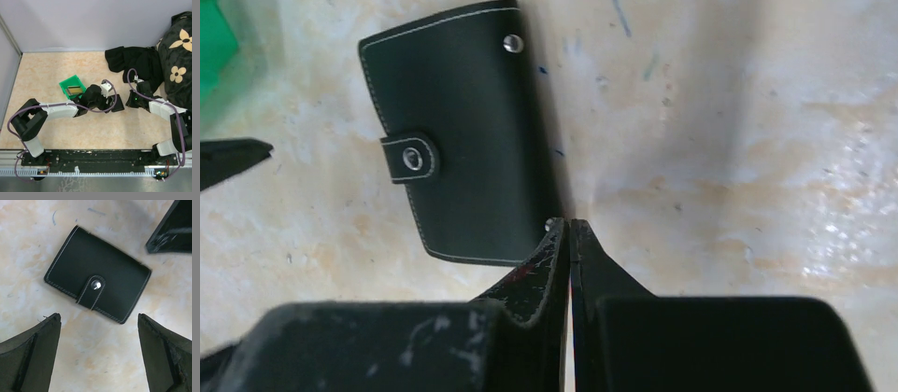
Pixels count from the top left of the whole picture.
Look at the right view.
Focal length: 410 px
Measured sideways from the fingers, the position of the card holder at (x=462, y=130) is 4 cm to the left.
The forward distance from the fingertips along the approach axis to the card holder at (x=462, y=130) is 4 cm.
